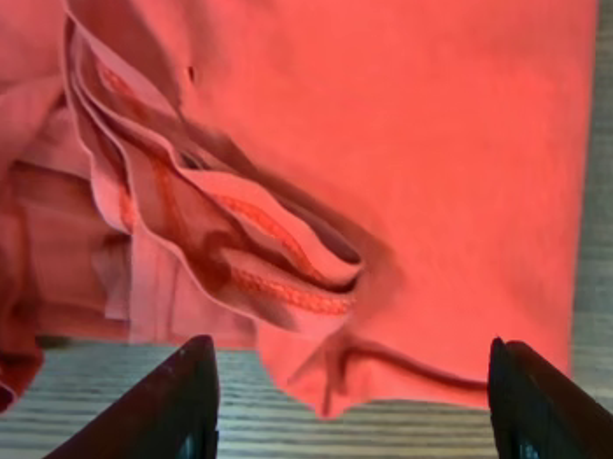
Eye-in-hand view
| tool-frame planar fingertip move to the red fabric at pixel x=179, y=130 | 0.060 metres to the left, 0.003 metres up |
